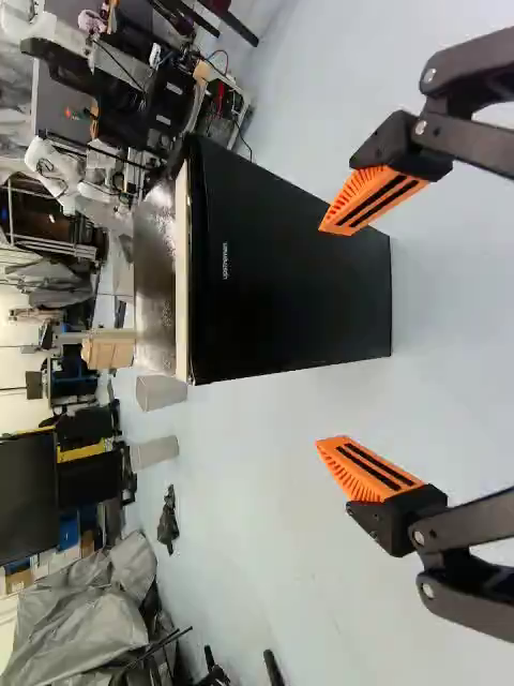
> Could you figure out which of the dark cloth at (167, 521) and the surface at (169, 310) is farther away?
Looks like the dark cloth at (167, 521).
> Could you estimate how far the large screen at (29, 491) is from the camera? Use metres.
It's about 2.93 metres away.
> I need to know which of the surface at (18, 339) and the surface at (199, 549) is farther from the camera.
The more distant is the surface at (18, 339).
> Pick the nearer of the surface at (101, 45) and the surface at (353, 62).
The surface at (353, 62), I think.
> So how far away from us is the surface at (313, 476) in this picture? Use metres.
About 1.24 metres.
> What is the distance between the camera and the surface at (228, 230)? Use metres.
The depth is 0.50 metres.
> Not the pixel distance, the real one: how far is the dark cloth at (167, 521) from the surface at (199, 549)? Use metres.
Approximately 0.57 metres.
